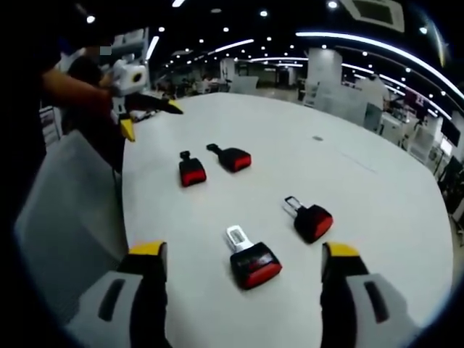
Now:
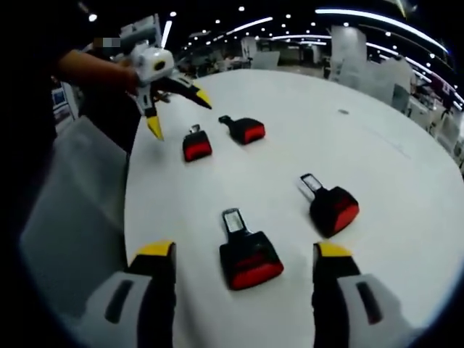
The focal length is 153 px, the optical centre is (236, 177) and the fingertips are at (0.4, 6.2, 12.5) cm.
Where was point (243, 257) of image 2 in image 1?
[250, 263]
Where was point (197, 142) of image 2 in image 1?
[192, 169]
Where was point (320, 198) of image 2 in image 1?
[302, 214]
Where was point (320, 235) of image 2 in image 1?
[305, 242]
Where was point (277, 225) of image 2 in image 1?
[270, 237]
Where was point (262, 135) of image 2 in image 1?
[248, 164]
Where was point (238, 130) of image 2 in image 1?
[227, 159]
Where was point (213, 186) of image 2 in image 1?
[212, 209]
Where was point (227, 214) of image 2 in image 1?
[229, 231]
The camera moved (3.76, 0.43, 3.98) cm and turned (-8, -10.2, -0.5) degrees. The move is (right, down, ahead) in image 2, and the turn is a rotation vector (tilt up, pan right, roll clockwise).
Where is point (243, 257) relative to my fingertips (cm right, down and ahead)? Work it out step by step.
Same point in image 1: (250, 263)
Lens distortion: significant, but it mostly cancels in the depth
Corrected for the turn = (250, 263) rotated by (8, 10.2, 0.5) degrees = (276, 239)
Shift in x = 276 − 243 = 33 px
Pixels from centre = 276 − 236 = 40 px
Depth = (focal length × move right − pixels from centre × move ahead) ÷ shift = (153 × 3.76 − 40 × 3.98) ÷ 33 = (575.28 − 159.2) ÷ 33 = 416.08 ÷ 33 = 12.6 cm
Right of the camera ≈ 0.6 cm
Down from the camera ≈ 7.3 cm
From the fingertips = (right, down, depth) − fingertips = (0.6, 7.3, 12.6) − (0.4, 6.2, 12.5) = (0.2, 1.1, 0.1) cm
Would the fingertips close on that exact spot? maybe
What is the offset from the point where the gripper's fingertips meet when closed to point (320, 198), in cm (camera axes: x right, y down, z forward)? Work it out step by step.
Same point in image 1: (302, 214)
Lens distortion: too large to triangulate
Depth by eye ≈ 14.9 cm
Right of the camera ≈ 9.2 cm
Down from the camera ≈ 2.3 cm
From the fingertips = (right, down, depth) − fingertips = (9.2, 2.3, 14.9) − (0.4, 6.2, 12.5) = (8.8, -3.9, 2.4) cm
Would the fingertips close on that exact spot? no
